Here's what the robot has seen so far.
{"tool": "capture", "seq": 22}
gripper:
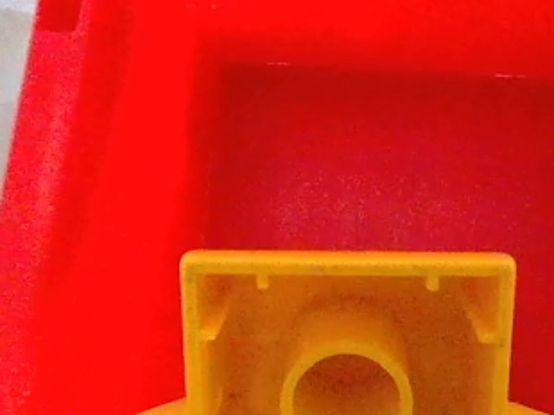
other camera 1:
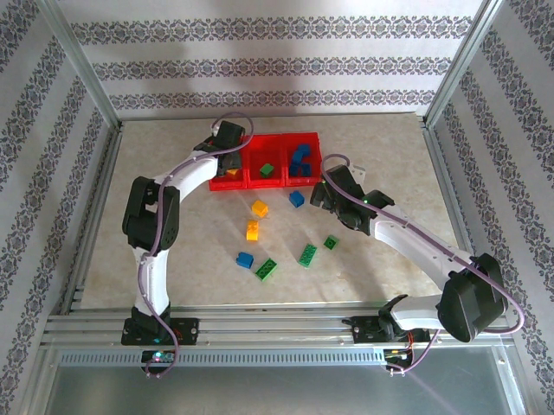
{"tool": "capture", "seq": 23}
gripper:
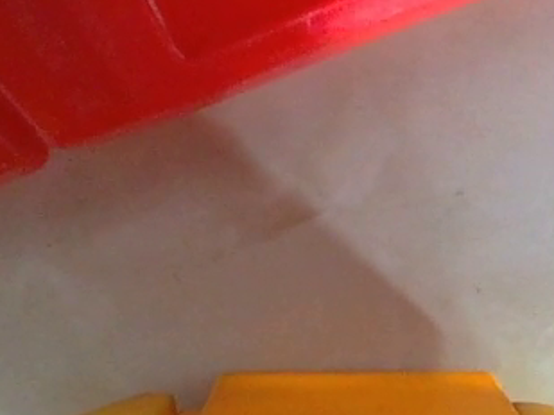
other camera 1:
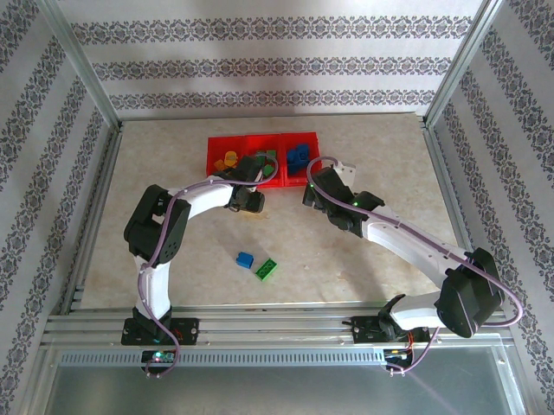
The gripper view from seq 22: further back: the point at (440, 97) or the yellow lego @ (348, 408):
the point at (440, 97)
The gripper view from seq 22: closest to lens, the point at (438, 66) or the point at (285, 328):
the point at (285, 328)
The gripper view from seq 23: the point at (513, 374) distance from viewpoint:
9.9 cm
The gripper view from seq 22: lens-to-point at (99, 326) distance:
12.4 cm
